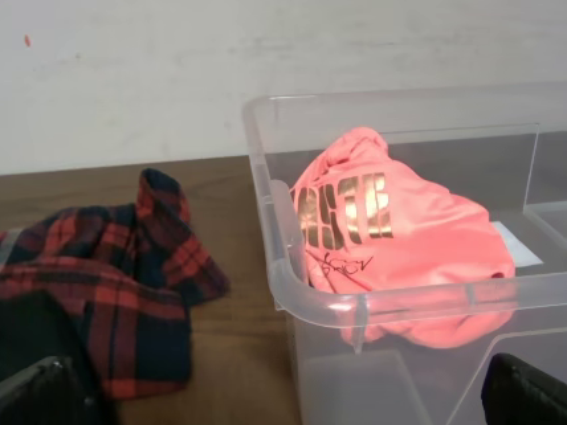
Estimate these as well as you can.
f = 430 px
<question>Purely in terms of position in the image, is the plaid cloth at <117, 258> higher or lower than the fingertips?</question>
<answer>higher</answer>
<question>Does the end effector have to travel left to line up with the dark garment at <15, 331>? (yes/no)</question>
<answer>yes</answer>
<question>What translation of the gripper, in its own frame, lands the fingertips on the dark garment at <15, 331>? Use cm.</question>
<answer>left by 15.0 centimetres, down by 9.5 centimetres, forward by 12.8 centimetres</answer>
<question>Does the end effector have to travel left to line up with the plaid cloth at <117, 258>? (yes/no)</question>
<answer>yes</answer>
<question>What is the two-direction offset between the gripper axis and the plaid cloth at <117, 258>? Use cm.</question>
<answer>left by 11.9 centimetres, down by 9.8 centimetres</answer>
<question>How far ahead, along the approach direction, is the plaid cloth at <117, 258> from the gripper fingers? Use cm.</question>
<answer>around 21.9 centimetres</answer>
